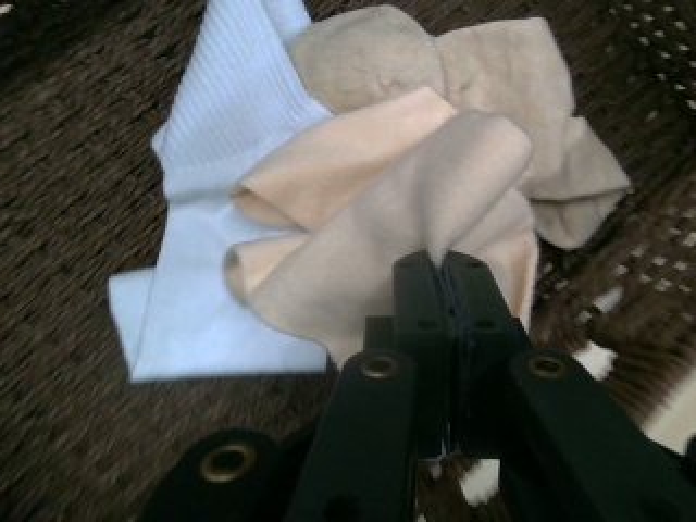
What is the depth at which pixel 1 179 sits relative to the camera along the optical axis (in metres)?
0.213

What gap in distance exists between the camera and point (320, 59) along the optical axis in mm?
202

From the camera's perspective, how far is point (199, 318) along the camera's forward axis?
0.211 m

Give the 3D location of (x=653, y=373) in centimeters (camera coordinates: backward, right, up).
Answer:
(-14.0, 9.7, -3.6)

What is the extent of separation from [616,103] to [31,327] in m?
0.305

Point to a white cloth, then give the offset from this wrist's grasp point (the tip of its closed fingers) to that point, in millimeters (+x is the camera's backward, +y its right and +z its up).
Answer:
(214, 205), offset (-104, -79, 32)

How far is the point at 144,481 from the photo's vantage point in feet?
0.721

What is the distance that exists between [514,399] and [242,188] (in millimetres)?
153

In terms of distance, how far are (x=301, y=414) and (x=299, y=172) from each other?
11.4 cm

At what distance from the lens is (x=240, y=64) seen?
0.198 metres

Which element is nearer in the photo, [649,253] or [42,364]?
[649,253]

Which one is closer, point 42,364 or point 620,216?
point 42,364

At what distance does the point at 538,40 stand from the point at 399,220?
13.1cm

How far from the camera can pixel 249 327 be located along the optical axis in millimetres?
214

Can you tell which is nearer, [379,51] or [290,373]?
[379,51]

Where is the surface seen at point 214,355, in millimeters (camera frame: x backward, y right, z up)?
(-212, -58, -41)

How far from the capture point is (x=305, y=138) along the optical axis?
19.6cm

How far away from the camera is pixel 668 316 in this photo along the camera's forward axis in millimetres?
153
